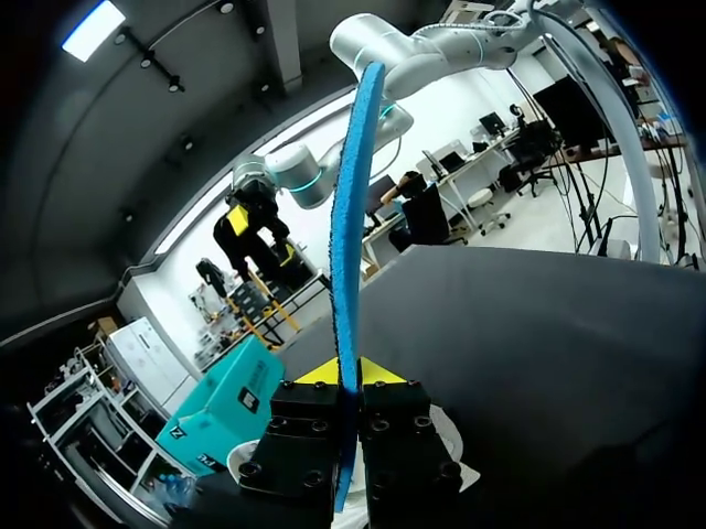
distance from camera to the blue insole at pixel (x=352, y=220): 3 in.
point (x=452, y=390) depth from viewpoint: 10 in.
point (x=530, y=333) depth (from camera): 9 in.
